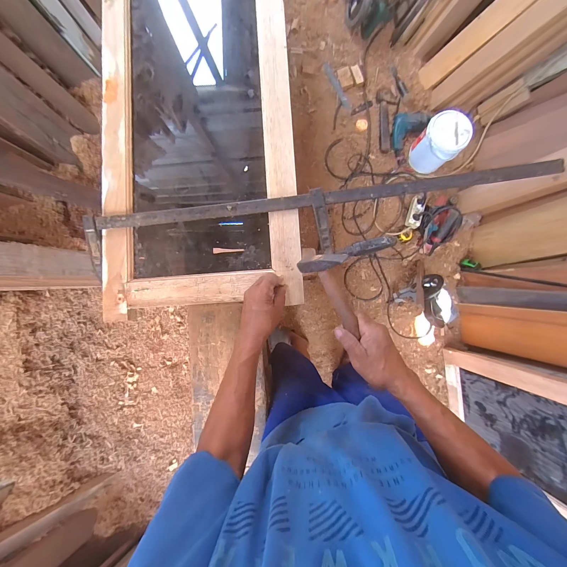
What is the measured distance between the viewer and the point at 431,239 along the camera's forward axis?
114.5 cm

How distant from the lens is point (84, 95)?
1.000 m

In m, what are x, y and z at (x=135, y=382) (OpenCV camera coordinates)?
(-0.565, 0.379, 0.987)

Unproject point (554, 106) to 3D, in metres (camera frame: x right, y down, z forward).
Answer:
(1.044, -0.681, 0.993)

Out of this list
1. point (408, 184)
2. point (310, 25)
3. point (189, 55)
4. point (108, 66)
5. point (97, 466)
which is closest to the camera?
point (408, 184)

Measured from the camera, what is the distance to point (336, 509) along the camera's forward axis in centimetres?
26.7

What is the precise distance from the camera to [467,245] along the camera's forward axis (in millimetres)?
1254

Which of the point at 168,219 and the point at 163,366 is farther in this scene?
the point at 163,366

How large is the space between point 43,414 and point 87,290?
395mm

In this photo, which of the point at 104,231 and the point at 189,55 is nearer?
the point at 104,231

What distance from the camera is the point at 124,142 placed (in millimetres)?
648

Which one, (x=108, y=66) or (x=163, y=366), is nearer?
(x=108, y=66)

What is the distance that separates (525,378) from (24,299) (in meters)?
1.595

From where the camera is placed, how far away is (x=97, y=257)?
62.4cm

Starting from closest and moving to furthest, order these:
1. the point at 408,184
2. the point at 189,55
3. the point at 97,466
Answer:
1. the point at 408,184
2. the point at 97,466
3. the point at 189,55

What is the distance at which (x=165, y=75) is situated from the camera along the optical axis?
0.680 metres

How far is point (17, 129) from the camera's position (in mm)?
778

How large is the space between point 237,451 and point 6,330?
30.27 inches

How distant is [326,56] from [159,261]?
53.87 inches

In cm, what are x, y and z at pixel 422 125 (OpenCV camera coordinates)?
(64.7, -73.3, 120.1)

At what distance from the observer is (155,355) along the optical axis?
100.9 cm

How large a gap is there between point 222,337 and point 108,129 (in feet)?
1.945

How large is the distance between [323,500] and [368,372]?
0.175 metres
